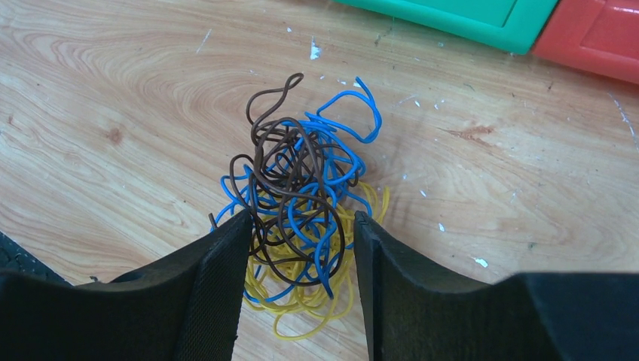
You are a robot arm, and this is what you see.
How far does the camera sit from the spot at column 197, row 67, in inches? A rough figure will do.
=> 10 inches
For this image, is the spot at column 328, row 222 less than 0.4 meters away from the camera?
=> yes
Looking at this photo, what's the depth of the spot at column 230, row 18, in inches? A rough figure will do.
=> 10 inches
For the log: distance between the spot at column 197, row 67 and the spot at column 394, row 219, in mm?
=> 185 millimeters
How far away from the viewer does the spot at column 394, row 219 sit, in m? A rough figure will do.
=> 0.19 meters
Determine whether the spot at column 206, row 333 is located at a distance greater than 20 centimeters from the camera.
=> no
